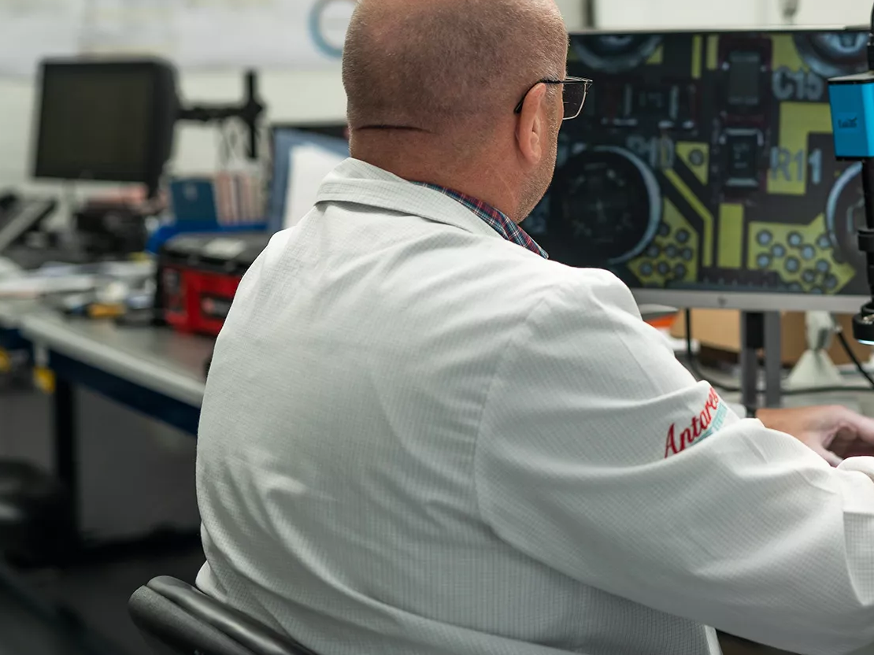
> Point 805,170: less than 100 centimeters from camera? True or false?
False
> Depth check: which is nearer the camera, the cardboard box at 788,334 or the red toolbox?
The cardboard box
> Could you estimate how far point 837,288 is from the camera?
Approx. 275 centimeters
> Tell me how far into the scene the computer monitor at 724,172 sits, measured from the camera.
Approx. 280 centimeters
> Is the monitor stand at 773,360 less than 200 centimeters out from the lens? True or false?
False
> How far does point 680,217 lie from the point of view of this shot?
Approx. 282 centimeters
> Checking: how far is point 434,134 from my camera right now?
Approx. 214 centimeters
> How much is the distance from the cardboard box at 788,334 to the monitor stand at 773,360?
Approx. 25 centimeters
